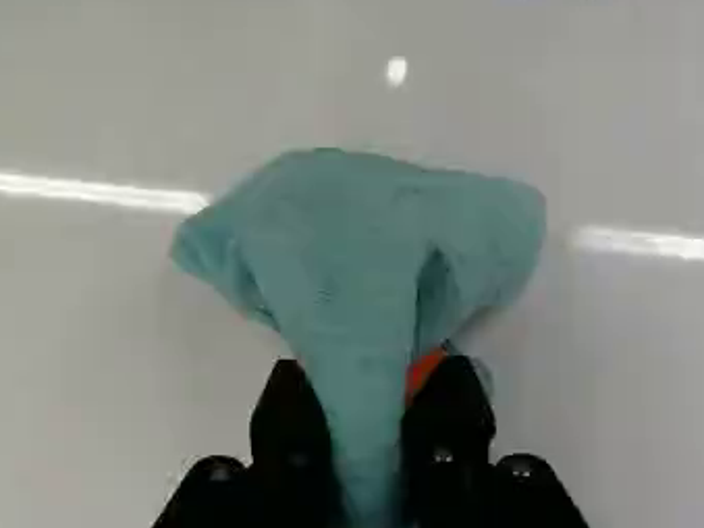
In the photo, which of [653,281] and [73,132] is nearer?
[653,281]

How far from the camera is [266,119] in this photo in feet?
1.008

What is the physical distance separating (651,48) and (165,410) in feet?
1.163

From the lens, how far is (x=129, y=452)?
0.784 feet

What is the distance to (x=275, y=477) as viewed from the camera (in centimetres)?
12.1

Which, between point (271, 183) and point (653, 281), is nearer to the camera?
point (271, 183)

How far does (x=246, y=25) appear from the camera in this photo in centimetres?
33.5

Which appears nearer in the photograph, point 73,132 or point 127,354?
point 127,354

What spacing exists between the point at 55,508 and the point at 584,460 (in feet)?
0.808

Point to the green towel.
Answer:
[358, 240]

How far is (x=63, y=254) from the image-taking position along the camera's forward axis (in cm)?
28.4

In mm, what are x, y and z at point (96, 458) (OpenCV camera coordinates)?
(-121, 93, 240)

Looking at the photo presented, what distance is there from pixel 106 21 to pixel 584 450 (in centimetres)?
39.5

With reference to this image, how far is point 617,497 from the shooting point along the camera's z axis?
8.64 inches

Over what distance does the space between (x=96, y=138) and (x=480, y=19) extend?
258 millimetres

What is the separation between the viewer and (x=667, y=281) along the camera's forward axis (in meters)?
0.253

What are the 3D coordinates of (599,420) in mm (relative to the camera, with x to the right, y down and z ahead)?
(117, 74, 232)

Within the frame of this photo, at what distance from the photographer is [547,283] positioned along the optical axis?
0.843 ft
